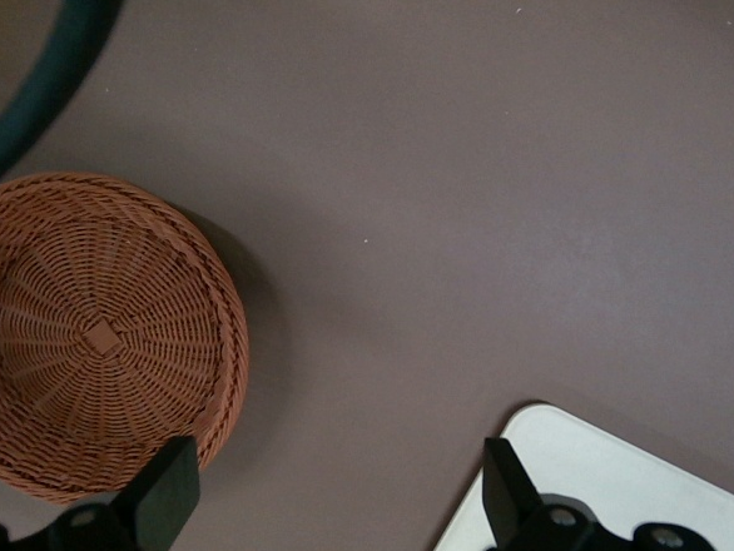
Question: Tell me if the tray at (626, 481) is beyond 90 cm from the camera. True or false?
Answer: false

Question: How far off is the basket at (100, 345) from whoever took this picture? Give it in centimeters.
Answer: about 44.9 cm

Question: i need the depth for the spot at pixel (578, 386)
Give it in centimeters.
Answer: about 44.2 cm

